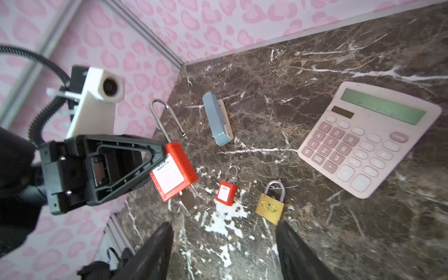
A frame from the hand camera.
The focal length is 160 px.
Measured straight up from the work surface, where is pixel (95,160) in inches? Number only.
11.1
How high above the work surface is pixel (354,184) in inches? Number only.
0.7
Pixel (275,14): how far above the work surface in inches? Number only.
1.9
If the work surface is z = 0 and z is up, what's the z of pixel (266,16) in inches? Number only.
2.0
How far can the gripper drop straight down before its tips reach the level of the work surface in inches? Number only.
9.6
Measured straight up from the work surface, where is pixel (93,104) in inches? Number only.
11.7
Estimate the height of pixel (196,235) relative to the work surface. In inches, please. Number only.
0.0
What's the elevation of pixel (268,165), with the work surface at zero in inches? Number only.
0.0
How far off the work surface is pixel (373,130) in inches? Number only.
1.0
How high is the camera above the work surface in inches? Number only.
13.0
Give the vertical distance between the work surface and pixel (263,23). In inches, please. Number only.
1.4
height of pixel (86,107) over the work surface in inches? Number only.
11.9
